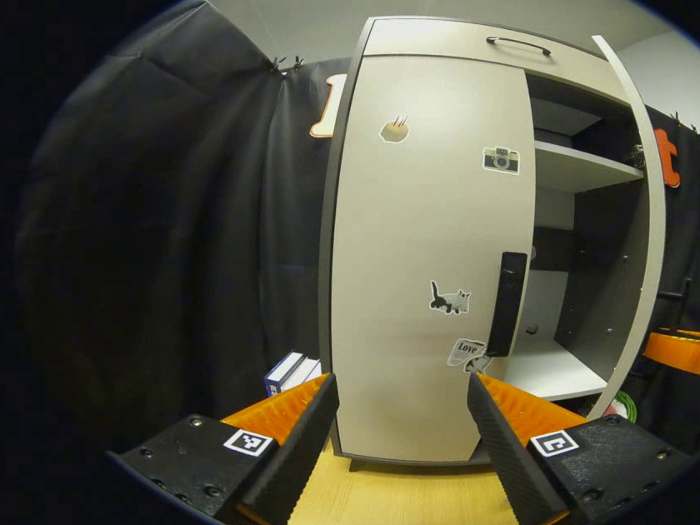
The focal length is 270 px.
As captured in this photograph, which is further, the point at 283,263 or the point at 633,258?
the point at 283,263

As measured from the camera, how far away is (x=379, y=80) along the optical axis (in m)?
0.292

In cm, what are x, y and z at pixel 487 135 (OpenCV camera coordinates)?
(16.3, -18.3, 26.4)

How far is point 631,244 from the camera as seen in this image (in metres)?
0.260

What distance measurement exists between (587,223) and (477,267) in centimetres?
40.8

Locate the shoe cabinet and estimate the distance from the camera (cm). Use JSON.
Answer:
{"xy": [413, 290], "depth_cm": 31.0}

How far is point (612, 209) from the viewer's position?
31.7 cm

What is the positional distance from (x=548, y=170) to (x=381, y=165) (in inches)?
12.87

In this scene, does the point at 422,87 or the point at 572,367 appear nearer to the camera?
the point at 422,87

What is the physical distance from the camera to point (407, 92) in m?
0.285

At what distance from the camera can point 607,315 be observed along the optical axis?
0.317m

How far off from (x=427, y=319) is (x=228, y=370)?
2.132ft

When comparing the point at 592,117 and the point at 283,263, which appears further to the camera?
the point at 283,263

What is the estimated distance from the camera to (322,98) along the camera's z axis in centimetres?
74.6

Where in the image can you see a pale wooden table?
[388,507]

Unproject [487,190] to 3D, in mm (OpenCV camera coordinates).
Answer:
(159, -99, 273)

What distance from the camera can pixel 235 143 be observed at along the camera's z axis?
65.8 centimetres

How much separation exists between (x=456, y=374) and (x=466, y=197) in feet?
0.868

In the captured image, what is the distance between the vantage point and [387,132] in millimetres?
296
